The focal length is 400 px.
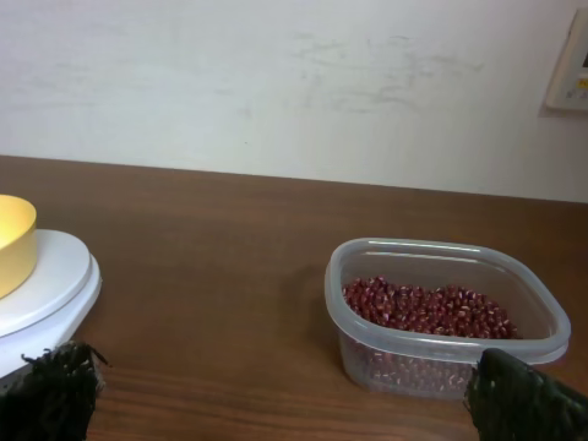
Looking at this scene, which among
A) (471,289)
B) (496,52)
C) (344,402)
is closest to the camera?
(344,402)

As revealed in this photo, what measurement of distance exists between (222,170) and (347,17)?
0.28 meters

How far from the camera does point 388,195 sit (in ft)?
1.96

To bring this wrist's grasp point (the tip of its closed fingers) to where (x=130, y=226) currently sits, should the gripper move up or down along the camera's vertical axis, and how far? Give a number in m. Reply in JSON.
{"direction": "up", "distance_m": 0.028}

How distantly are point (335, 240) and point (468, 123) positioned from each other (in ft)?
0.92

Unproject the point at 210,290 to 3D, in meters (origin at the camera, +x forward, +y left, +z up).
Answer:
(0.378, 0.080, -0.067)

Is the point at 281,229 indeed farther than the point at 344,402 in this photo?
Yes

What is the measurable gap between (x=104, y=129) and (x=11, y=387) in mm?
614

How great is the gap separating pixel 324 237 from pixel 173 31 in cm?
34.5

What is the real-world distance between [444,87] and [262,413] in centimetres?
48.4

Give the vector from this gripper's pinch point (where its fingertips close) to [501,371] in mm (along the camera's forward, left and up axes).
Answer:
(-10, -46, 2)

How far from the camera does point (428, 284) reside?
34.5 centimetres

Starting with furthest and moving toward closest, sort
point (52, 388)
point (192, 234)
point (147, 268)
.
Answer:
point (192, 234) > point (147, 268) > point (52, 388)

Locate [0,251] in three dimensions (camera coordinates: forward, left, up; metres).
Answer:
(0.272, 0.205, -0.022)

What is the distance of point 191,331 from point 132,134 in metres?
0.39

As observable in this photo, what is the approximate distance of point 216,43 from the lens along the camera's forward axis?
0.54 metres

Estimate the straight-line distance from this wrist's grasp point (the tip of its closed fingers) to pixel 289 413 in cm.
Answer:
20.4

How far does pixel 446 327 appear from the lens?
1.004ft

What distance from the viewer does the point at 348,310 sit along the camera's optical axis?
0.26 meters

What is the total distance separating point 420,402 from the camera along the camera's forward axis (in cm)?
28.8

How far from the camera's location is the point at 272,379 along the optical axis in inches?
11.67

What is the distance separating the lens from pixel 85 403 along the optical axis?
9.1 cm

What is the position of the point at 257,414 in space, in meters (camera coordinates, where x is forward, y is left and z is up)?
(0.271, 0.025, -0.133)

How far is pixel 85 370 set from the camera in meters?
0.09

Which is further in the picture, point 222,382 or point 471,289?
point 471,289

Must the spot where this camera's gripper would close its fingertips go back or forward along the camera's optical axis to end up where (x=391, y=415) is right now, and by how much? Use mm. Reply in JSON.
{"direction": "forward", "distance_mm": 182}

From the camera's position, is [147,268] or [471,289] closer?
[471,289]
